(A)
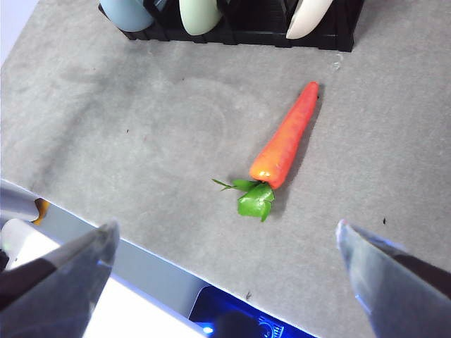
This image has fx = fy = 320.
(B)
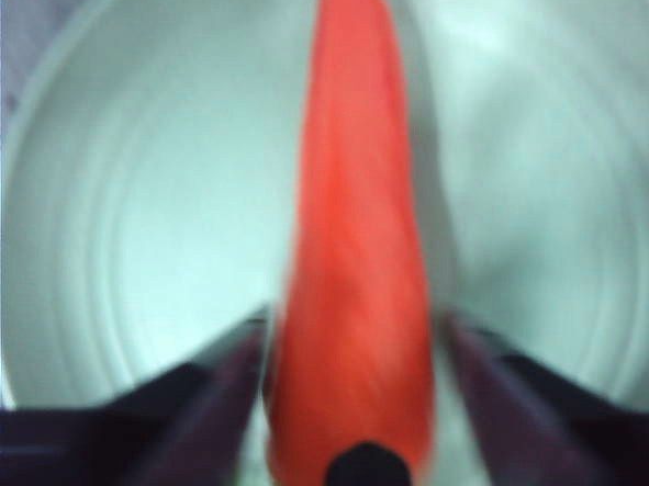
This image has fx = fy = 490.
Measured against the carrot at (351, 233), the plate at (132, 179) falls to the left in the image.
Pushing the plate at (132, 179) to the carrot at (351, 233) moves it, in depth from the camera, closer
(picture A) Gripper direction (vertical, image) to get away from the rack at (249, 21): down.
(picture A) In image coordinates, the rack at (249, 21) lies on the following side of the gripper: right.
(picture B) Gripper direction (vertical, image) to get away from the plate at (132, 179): down.
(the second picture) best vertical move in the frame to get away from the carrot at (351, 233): down
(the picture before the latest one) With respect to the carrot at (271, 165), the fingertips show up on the left side of the frame.
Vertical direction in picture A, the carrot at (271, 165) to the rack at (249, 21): up.
